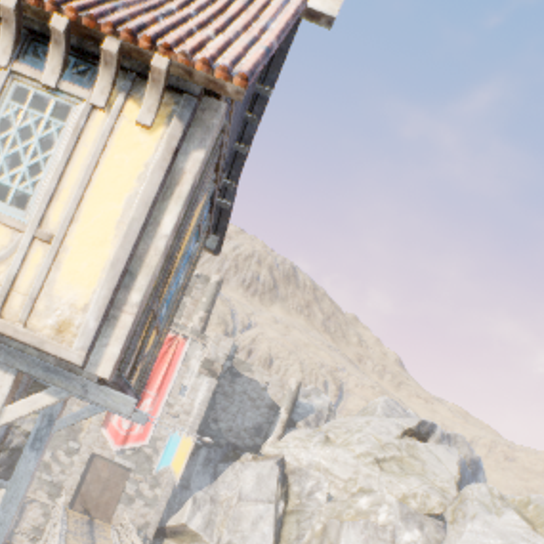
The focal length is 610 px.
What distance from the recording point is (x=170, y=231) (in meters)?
6.08

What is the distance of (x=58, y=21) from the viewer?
597cm

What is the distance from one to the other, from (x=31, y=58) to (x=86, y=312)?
2609 mm

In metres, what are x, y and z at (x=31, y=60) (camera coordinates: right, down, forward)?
(-2.41, -2.04, 6.26)

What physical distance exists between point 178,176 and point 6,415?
2.93m

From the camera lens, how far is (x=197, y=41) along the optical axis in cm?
634

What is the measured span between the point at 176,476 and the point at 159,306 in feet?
7.43

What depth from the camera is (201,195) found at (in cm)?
698

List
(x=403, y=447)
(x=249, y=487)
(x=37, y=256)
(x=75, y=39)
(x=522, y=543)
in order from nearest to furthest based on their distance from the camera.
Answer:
(x=37, y=256) → (x=75, y=39) → (x=522, y=543) → (x=249, y=487) → (x=403, y=447)

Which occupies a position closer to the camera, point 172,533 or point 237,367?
point 172,533

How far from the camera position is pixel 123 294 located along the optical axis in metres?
5.83

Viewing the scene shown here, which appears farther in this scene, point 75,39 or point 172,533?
point 172,533

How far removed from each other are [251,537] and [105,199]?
37.0 meters

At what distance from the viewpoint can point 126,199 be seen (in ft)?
19.7

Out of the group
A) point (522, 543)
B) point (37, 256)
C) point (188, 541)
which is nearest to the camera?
point (37, 256)

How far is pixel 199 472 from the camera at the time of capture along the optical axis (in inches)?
1629

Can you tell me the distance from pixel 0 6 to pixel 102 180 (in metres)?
1.80

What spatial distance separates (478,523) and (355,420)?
44.0 ft

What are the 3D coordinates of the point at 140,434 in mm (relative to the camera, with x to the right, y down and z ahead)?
(-8842, 10847, 38820)

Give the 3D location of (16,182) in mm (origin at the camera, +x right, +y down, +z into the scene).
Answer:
(-2496, -847, 5890)

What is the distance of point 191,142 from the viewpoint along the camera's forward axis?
6371 millimetres

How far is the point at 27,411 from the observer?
18.7ft
